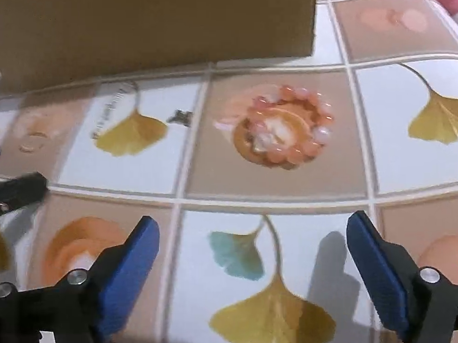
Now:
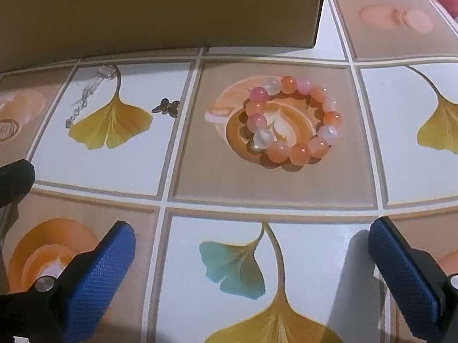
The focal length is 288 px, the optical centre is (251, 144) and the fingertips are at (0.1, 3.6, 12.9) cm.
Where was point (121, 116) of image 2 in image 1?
[140, 126]
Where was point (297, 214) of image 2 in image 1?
[294, 206]
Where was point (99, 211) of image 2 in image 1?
[123, 209]
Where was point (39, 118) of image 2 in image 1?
[67, 131]
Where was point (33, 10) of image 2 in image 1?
[55, 35]
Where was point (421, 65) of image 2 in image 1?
[415, 62]
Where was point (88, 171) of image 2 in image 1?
[113, 176]
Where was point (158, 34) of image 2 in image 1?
[170, 51]
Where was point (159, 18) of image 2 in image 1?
[170, 38]
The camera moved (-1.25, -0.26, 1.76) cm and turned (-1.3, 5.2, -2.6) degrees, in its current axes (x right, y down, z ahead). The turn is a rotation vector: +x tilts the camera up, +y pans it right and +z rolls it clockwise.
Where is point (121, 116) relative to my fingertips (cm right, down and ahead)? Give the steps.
Match in image 1: (140, 126)
Lens distortion: too large to triangulate
Depth ≈ 15.0 cm
Right of the camera ≈ -7.3 cm
Down from the camera ≈ -1.6 cm
Offset = (right, down, depth) − fingertips = (-7.3, -1.6, 15.0) − (0.1, 3.6, 12.9) = (-7.4, -5.2, 2.1) cm
Would the fingertips close on that exact spot? no
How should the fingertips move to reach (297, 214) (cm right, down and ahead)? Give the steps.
Match in image 1: (294, 206)
Lens distortion: small
Corrected for the turn = (294, 206) rotated by (1.3, -5.2, 2.6) degrees = (265, 200)
Disparity in x = 265 − 297 = -32 px
Pixels from centre = 265 − 251 = 14 px
Depth = (focal length × move right − pixels from centre × move ahead) ÷ disparity = (288 × (-1.25) − 14 × 1.76) ÷ (-32) = (-360 − 24.64) ÷ (-32) = -384.64 ÷ (-32) = 12.0 cm
Right of the camera = (x − centre x) × depth ÷ focal length = (297 − 251) × 12.0 ÷ 288 = 1.9 cm
Down from the camera = (y − centre y) × depth ÷ focal length = (214 − 144) × 12.0 ÷ 288 = 2.9 cm
Offset = (right, down, depth) − fingertips = (1.9, 2.9, 12.0) − (0.1, 3.6, 12.9) = (1.8, -0.7, -0.9) cm
Would the fingertips close on that exact spot? yes
